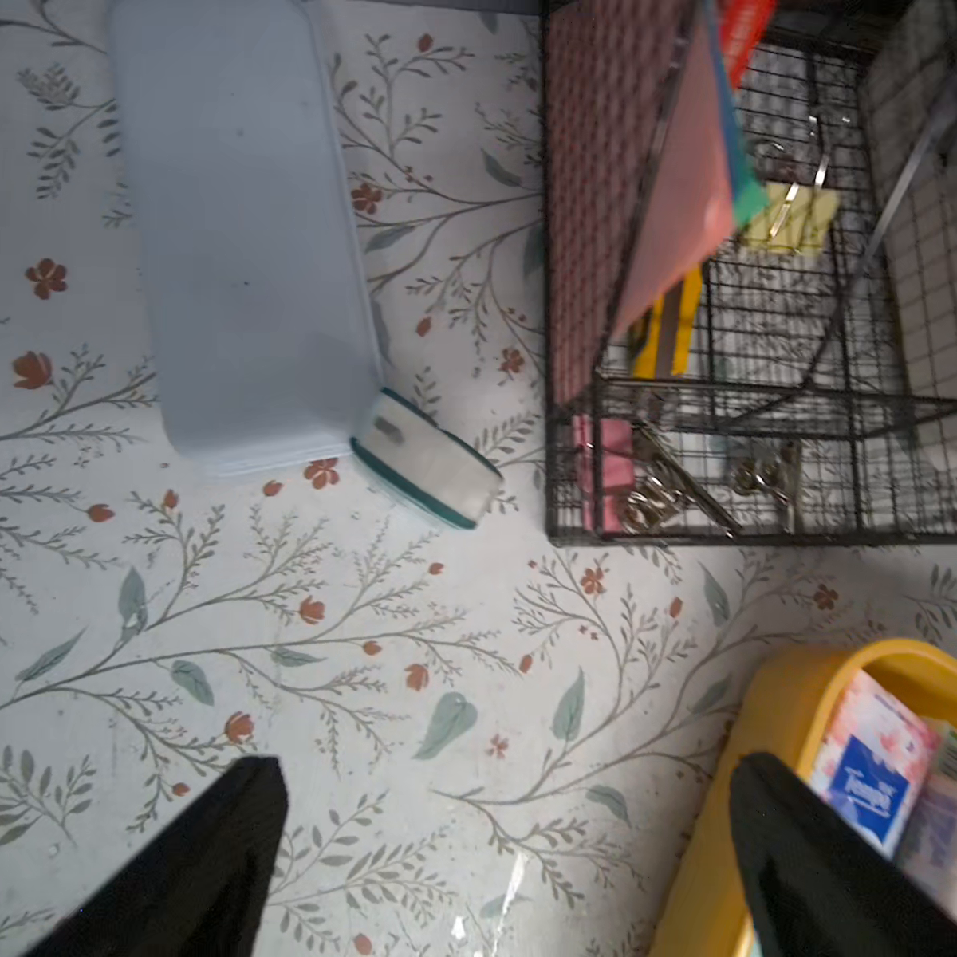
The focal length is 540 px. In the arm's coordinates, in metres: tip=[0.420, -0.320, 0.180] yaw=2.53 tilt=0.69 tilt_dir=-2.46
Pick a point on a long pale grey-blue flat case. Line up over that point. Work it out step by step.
Long pale grey-blue flat case: at (246, 233)
Spot straight below the gripper: (422, 661)
Gap right in the picture ≈ -0.082 m
Gap up in the picture ≈ 0.172 m
Picture right, in the arm's axes = (cos(yaw), sin(yaw)) = (cos(2.53), sin(2.53)) = (-0.819, 0.574)
Picture up, in the arm's axes = (-sin(yaw), cos(yaw)) = (-0.574, -0.819)
Move = gap right × picture right + gap up × picture up = -0.082 × (-0.819, 0.574) + 0.172 × (-0.574, -0.819) = (-0.032, -0.188) m
New position = tip + move = (0.420, -0.320) + (-0.032, -0.188) = (0.388, -0.508) m
Length of the move = √((-0.032)² + (-0.188)²) = 0.191 m
Lined up already (within 0.02 m)? 0.191 ≥ 0.02, so no
